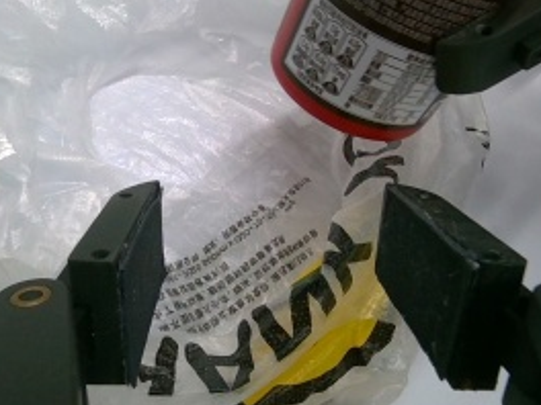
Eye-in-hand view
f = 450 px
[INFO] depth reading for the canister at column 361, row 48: 135 mm
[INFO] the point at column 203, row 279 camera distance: 163 mm
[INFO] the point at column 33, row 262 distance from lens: 131 mm
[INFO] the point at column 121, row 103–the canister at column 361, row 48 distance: 112 mm
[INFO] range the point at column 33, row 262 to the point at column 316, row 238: 107 mm
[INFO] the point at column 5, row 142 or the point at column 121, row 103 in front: the point at column 5, row 142
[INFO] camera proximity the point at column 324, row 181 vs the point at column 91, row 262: the point at column 91, row 262
